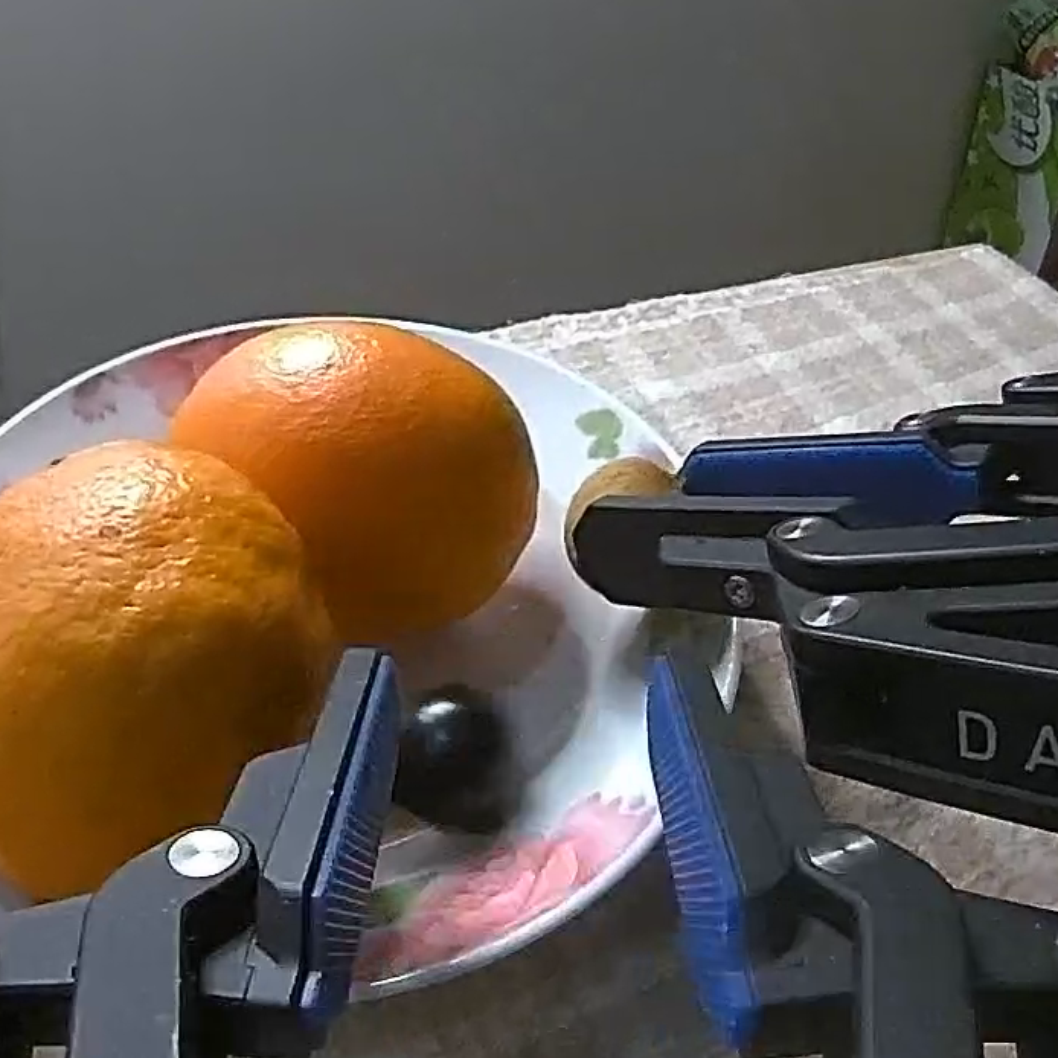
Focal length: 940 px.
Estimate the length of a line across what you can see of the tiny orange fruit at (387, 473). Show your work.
Real size ~ 6.7 cm
Endpoints: (265, 332), (492, 595)
Size in the image = sqrt((492 - 265)**2 + (595 - 332)**2) = 347 px
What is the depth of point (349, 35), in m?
0.499
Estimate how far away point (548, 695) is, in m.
0.183
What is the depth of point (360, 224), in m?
0.575
